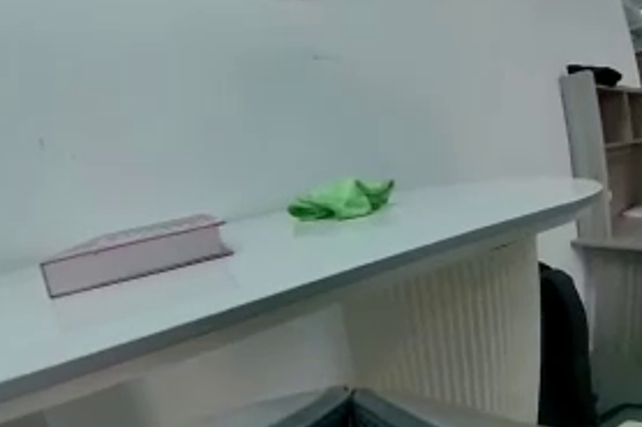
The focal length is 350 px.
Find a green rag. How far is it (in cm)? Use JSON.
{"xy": [345, 195], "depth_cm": 40.8}
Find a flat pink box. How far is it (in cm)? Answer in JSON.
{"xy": [135, 257], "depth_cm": 25.9}
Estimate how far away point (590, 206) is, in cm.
29.8
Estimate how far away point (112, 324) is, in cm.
16.3
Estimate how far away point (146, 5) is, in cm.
54.4
